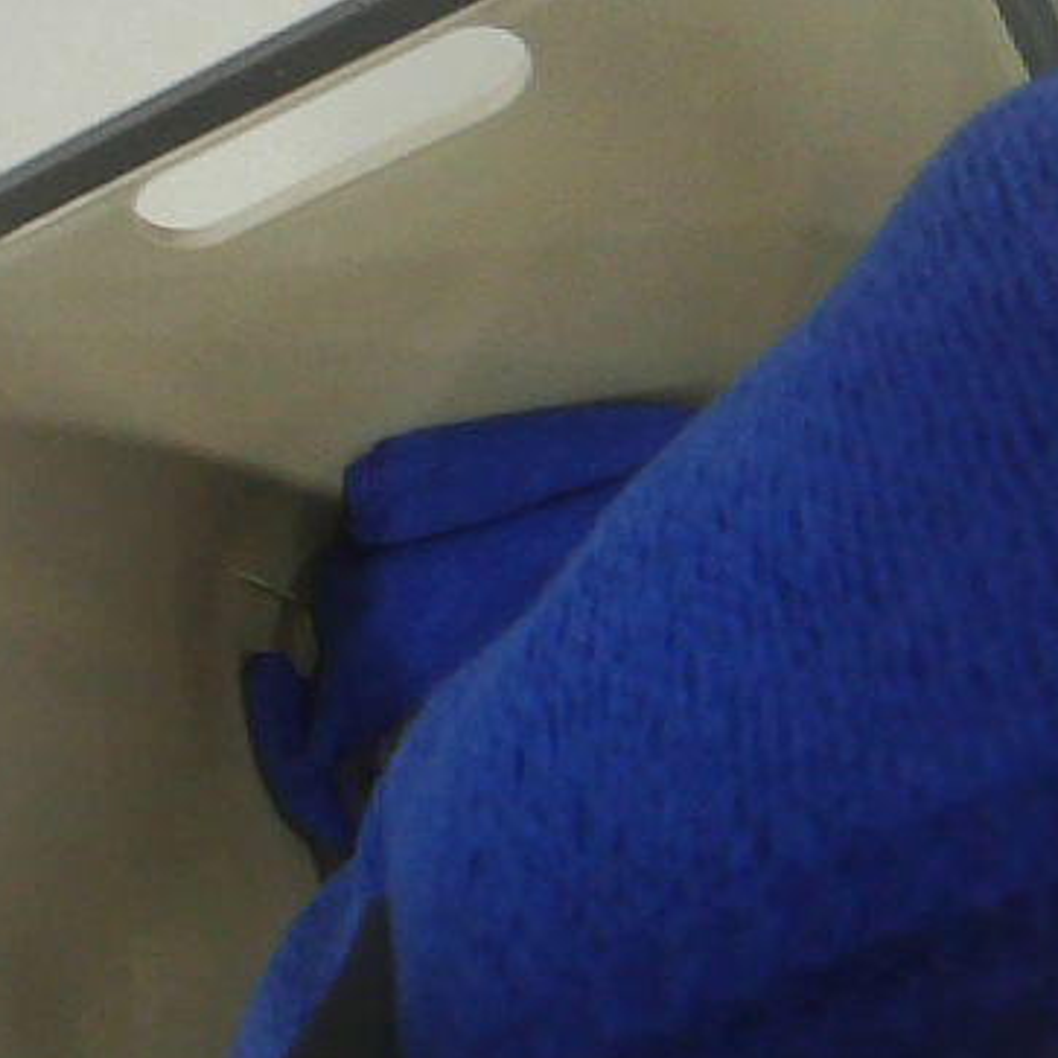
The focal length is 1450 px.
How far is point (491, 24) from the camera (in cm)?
28.5
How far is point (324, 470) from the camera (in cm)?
43.6
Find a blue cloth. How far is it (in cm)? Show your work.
Position in the image: (467, 514)
Opposite edges: (260, 771), (544, 412)
Span in the image = sqrt((544 - 260)^2 + (771 - 412)^2) = 458 px
Physical span: about 13.7 cm
Distance from the camera = focal length * physical span / span in the image = 1450 * 13.7 / 458 = 43.4 cm
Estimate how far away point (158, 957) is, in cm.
36.8
